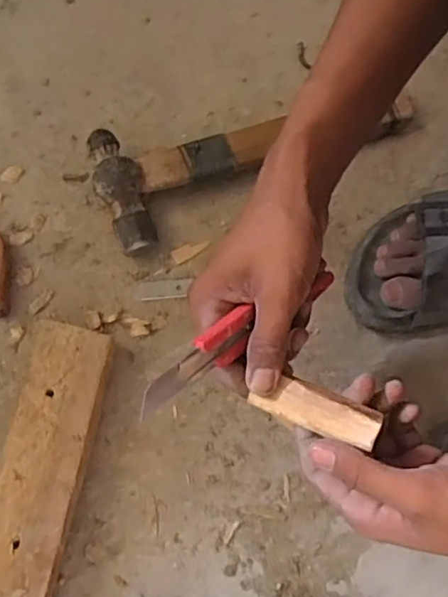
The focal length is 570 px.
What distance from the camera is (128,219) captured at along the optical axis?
1.582 feet

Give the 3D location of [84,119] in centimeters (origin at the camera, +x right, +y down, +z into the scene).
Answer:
(-13.5, -16.8, 55.1)

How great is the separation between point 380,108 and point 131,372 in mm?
272

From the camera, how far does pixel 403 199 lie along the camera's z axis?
54.8 centimetres

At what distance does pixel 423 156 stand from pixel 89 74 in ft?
1.087

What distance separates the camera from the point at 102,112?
55.4cm

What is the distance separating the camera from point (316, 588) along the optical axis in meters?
0.428

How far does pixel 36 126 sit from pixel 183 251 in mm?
186

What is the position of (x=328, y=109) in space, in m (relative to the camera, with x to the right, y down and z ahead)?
(0.059, -0.107, 0.340)

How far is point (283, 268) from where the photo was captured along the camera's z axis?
320 millimetres

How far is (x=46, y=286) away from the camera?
0.493 m

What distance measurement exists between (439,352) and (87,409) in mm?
300

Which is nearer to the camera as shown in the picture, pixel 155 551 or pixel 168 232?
pixel 155 551

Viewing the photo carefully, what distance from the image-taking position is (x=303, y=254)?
322 millimetres

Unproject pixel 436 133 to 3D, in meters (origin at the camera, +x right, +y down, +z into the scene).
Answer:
(0.204, -0.156, 0.575)

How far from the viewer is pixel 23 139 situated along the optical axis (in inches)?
21.03

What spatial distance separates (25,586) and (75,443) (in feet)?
0.342

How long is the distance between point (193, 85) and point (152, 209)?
0.460 feet

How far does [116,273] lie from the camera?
506 mm
